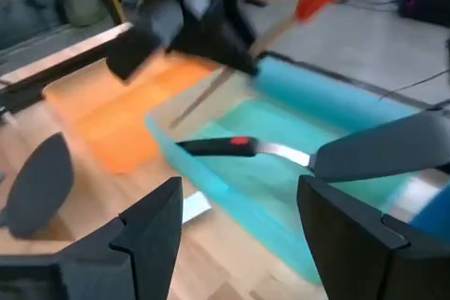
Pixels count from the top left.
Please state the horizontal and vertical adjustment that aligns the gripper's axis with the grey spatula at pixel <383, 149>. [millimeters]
135 mm right; 48 mm down.
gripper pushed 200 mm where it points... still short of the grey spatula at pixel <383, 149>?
Nope.
